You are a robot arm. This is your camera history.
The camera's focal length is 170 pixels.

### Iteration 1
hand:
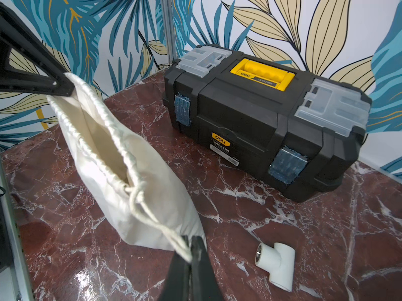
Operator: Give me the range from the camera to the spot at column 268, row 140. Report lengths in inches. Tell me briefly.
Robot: Approximately 12.9 inches.
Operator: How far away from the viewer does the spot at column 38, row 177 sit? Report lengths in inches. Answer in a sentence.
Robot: That's 16.6 inches.

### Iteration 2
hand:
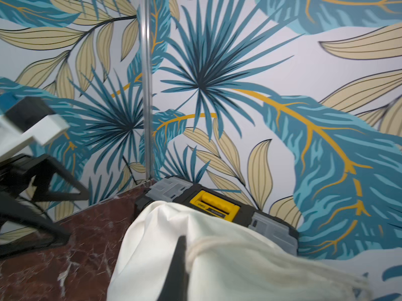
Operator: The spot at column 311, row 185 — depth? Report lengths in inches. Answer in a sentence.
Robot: It's 18.8 inches away.
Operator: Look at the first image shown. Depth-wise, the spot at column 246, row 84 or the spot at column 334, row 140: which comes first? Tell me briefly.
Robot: the spot at column 334, row 140
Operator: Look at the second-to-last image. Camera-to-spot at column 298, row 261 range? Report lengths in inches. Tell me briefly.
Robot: 13.4 inches.
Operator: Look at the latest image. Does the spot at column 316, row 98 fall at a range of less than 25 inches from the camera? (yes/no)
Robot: Yes.
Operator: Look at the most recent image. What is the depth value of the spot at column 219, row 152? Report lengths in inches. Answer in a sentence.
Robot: I'd estimate 25.1 inches.
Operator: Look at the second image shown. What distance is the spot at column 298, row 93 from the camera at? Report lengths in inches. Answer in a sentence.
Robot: That's 17.9 inches.
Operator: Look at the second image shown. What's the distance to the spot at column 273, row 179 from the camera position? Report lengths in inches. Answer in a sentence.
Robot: That's 21.1 inches.
